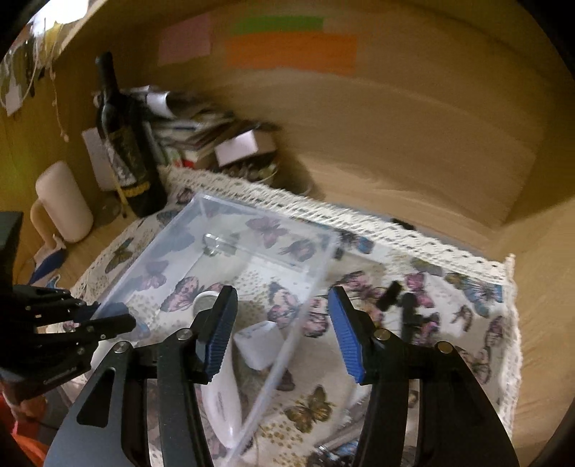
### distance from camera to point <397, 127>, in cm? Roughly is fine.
25 centimeters

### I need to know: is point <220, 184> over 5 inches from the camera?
Yep

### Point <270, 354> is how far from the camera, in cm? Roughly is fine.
17 centimeters

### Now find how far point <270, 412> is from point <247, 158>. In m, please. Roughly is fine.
0.33 meters

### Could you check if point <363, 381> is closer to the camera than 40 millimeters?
Nope

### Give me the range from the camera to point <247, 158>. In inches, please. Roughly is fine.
13 inches

